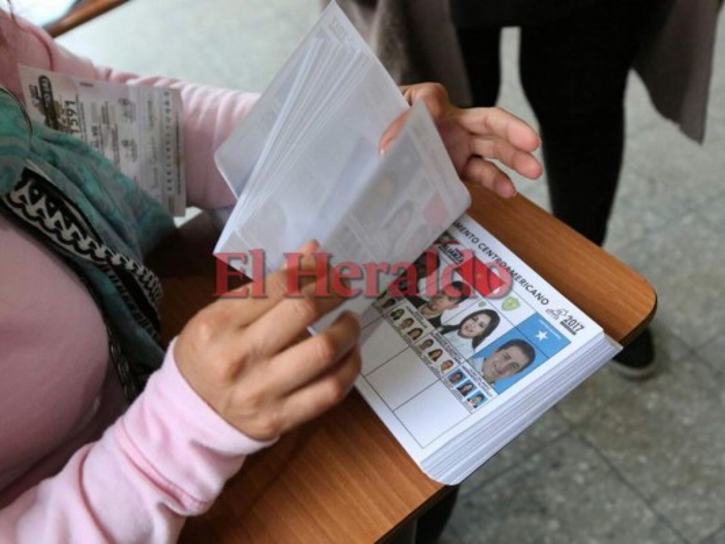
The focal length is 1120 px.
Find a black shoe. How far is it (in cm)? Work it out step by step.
Location: (637, 358)
Edge pixels: (623, 376), (650, 331)
Span in the image = √((650 - 623)² + (376 - 331)²) = 52 px
True span ≈ 7.4 cm
Distance = focal length × true span / span in the image = 1120 × 7.4 / 52 = 159.4 cm
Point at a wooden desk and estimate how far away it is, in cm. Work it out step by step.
Location: (352, 438)
Edge pixels: (181, 540), (601, 250)
Span in the image = √((601 - 181)² + (540 - 250)²) = 510 px
True span ≈ 39.1 cm
Distance = focal length × true span / span in the image = 1120 × 39.1 / 510 = 85.9 cm
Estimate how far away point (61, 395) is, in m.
0.85
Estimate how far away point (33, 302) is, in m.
0.84
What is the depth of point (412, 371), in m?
0.88
